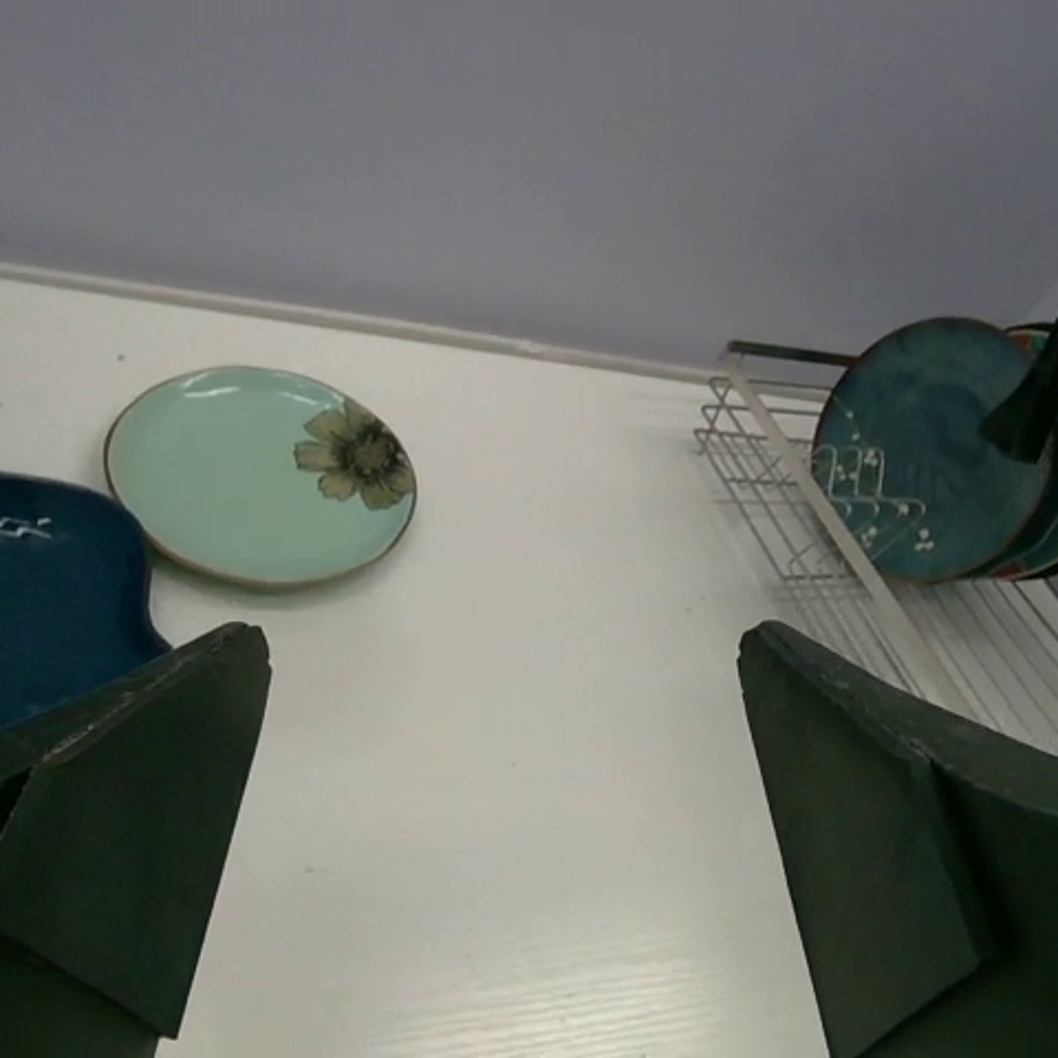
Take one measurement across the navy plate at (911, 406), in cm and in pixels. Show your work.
Actual size ~ 20.8 cm
Edge pixels: (904, 326), (954, 577)
Size in the image = sqrt((954 - 904)**2 + (577 - 326)**2) = 256 px
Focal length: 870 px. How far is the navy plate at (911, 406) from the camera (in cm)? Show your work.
Distance = focal length * actual size / size in the image = 870 * 20.8 / 256 = 70.7 cm
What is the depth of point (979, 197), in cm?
81.6
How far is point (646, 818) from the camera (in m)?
0.508
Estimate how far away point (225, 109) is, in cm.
60.0
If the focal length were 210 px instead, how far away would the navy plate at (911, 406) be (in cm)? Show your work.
Distance = focal length * actual size / size in the image = 210 * 20.8 / 256 = 17.1 cm
